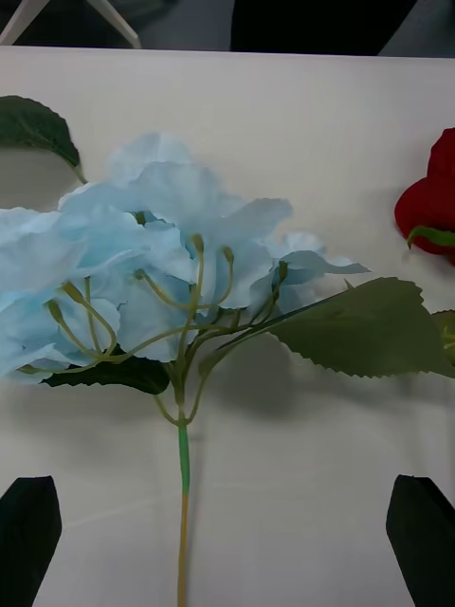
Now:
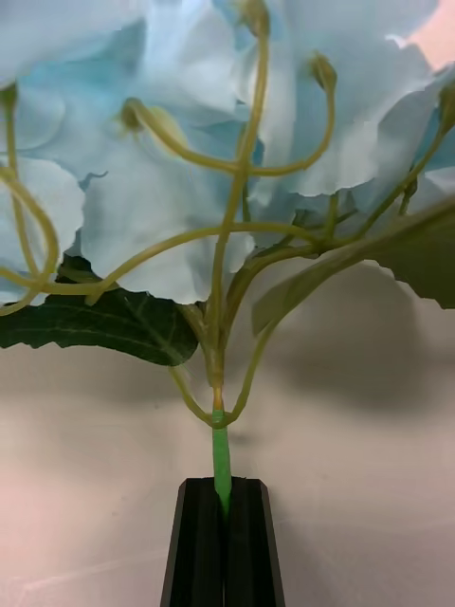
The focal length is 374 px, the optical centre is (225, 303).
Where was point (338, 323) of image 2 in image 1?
[247, 368]
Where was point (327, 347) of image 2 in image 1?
[240, 381]
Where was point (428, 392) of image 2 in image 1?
[296, 405]
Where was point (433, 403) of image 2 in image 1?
[298, 412]
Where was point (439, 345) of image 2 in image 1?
[302, 379]
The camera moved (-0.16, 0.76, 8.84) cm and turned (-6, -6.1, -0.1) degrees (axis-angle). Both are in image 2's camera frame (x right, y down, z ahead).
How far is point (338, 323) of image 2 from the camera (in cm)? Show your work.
Match in image 1: (247, 368)
Lens distortion: small
Corrected for the turn = (247, 368) rotated by (6, 6.1, 0.1) degrees = (287, 329)
Shift in x = 287 − 338 = -51 px
Pixels from centre = 287 − 225 = 62 px
Depth = (focal length × move right − pixels from centre × move ahead) ÷ shift = (374 × (-0.16) − 62 × 8.84) ÷ (-51) = (-59.84 − 548.08) ÷ (-51) = -607.92 ÷ (-51) = 11.9 cm
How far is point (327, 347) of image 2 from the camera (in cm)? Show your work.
Match in image 1: (240, 381)
Lens distortion: small
Corrected for the turn = (240, 381) rotated by (6, 6.1, 0.1) degrees = (280, 341)
Shift in x = 280 − 327 = -47 px
Pixels from centre = 280 − 225 = 55 px
Depth = (focal length × move right − pixels from centre × move ahead) ÷ shift = (374 × (-0.16) − 55 × 8.84) ÷ (-47) = (-59.84 − 486.2) ÷ (-47) = -546.04 ÷ (-47) = 11.6 cm
